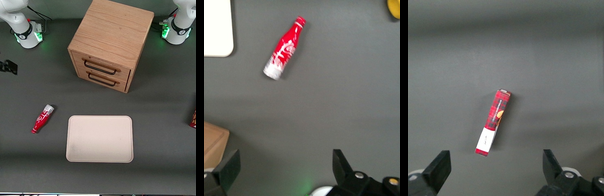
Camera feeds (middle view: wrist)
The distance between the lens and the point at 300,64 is 19.7 inches.
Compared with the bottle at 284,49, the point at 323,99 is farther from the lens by 3.8 inches.
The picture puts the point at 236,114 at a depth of 21.2 inches.
